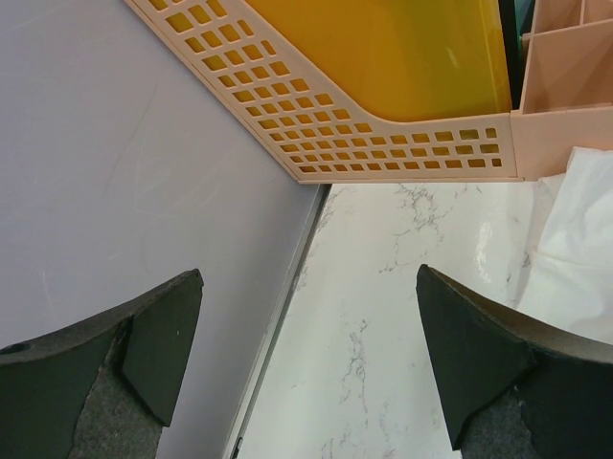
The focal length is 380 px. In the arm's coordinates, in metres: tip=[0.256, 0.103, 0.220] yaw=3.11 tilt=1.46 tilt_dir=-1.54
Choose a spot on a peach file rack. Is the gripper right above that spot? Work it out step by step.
Peach file rack: pixel (324, 139)
Going straight down, the gripper lands at: (436, 375)
Error right in the picture ≈ -0.054 m
Error up in the picture ≈ 0.219 m
Picture right, in the arm's axes = (cos(yaw), sin(yaw)) = (cos(3.11), sin(3.11)) = (-1.000, 0.032)
Picture up, in the arm's axes = (-sin(yaw), cos(yaw)) = (-0.032, -1.000)
Move = error right * picture right + error up * picture up = -0.054 * (-1.000, 0.032) + 0.219 * (-0.032, -1.000) = (0.047, -0.221) m
New position = tip + move = (0.256, 0.103) + (0.047, -0.221) = (0.303, -0.118) m
Distance to move = sqrt(0.047^2 + (-0.221)^2) = 0.226 m
Lined up (within 0.02 m)? 0.226 >= 0.02, so no
